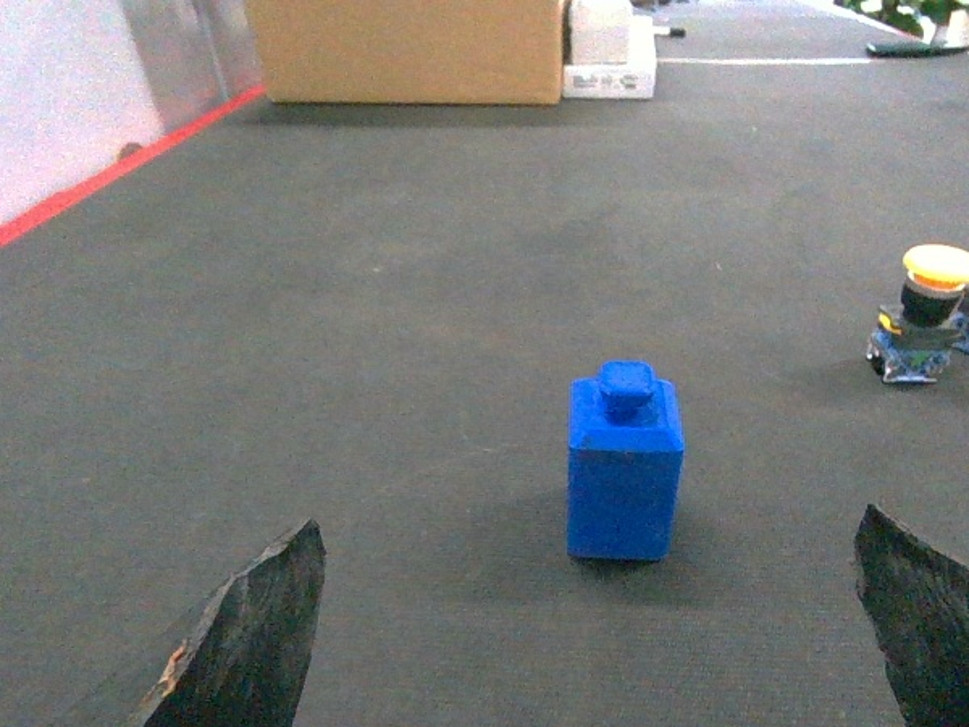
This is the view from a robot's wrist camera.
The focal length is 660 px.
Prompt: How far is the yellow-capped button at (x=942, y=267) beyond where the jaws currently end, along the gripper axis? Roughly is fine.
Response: around 11 inches

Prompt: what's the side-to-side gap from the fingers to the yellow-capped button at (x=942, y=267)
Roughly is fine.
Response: right by 9 inches

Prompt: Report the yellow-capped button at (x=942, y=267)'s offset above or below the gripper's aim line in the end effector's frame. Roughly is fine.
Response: down by 2 inches

